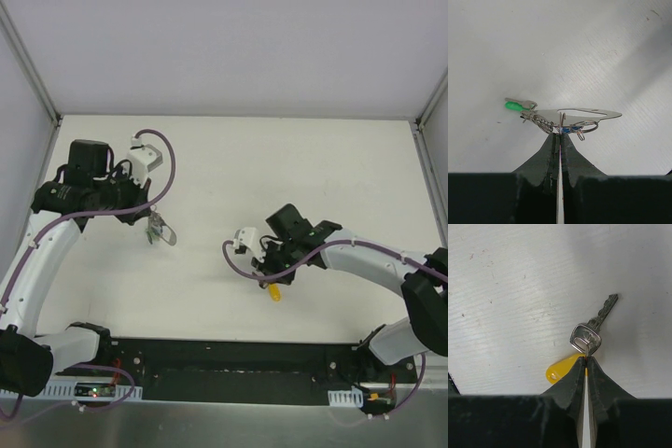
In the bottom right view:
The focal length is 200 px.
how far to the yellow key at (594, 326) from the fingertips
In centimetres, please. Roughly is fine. approx. 3 centimetres
